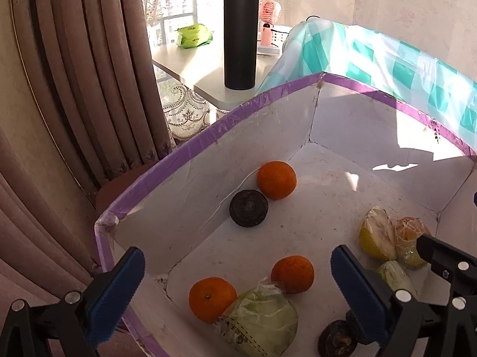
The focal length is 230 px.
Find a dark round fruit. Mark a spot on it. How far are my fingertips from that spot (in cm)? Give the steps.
Where the fingertips would meet: at (238, 244), depth ~ 13.1 cm
Dark round fruit: at (248, 208), depth ~ 23.7 cm
Forward = object depth - fingertip depth = 23.7 - 13.1 = 10.6 cm
Right of the fingertips ~ 1.1 cm
Down from the fingertips ~ -1.0 cm
Distance = sqrt(forward**2 + right**2 + down**2) = sqrt(10.6**2 + 1.1**2 + (-1.0)**2) = 10.7 cm
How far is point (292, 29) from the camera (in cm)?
27.2
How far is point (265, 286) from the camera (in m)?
0.166
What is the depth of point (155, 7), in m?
0.623
